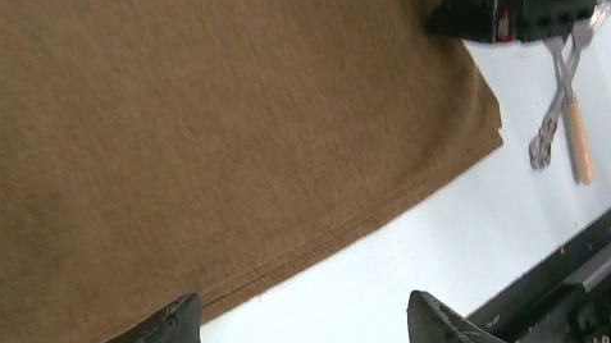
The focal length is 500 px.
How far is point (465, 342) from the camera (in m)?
0.103
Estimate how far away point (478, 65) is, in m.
0.397
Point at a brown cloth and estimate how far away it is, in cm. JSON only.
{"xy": [144, 118], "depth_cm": 27.0}
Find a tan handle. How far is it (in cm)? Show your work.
Pixel: (582, 158)
Edge pixels: (571, 102), (587, 185)
Apparent span = sqrt((587 - 571)**2 + (185 - 102)**2) = 85 px
Actual span ~ 7.4 cm
Depth = focal length * actual span / apparent span = 500 * 7.4 / 85 = 43.5 cm
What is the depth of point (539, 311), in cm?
41.9
